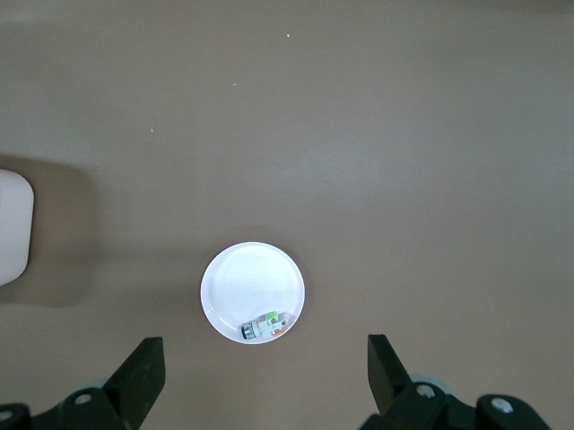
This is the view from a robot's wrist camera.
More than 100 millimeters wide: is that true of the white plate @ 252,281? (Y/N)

Y

